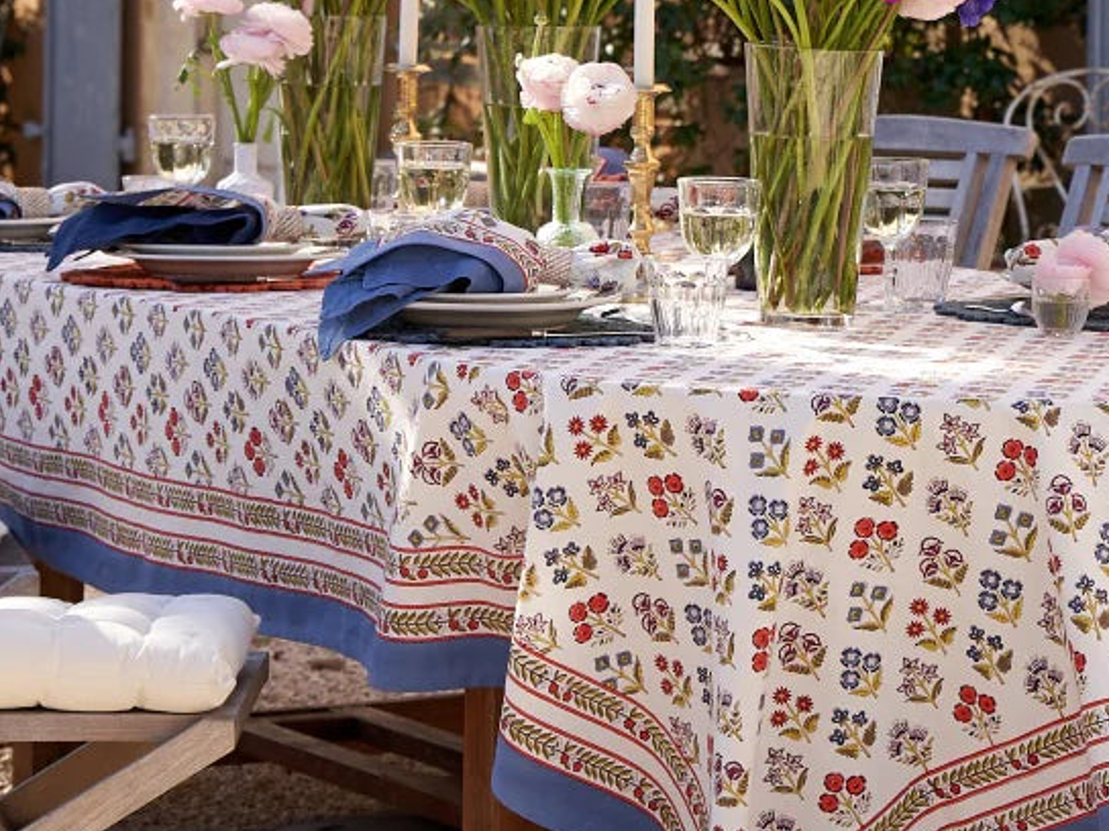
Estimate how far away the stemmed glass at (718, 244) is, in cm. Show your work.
Endpoints: (708, 176), (715, 335)
Actual span: about 17.2 cm
Span in the image = sqrt((715 - 708)^2 + (335 - 176)^2) = 159 px
Focal length: about 3200 px
Depth = focal length * actual span / span in the image = 3200 * 17.2 / 159 = 346.2 cm
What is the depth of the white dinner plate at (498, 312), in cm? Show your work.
Endpoints: (397, 316), (596, 306)
Actual span: about 21.0 cm
Span in the image = sqrt((596 - 397)^2 + (316 - 306)^2) = 199 px
Depth = focal length * actual span / span in the image = 3200 * 21.0 / 199 = 337.7 cm
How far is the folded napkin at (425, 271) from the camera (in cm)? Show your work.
Endpoints: (317, 331), (546, 255)
Actual span: about 25.7 cm
Span in the image = sqrt((546 - 317)^2 + (331 - 255)^2) = 241 px
Depth = focal length * actual span / span in the image = 3200 * 25.7 / 241 = 341.2 cm
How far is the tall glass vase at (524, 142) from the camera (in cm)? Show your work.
Endpoints: (535, 22), (535, 229)
Actual span: about 26.3 cm
Span in the image = 229 - 22 = 207 px
Depth = focal length * actual span / span in the image = 3200 * 26.3 / 207 = 406.6 cm
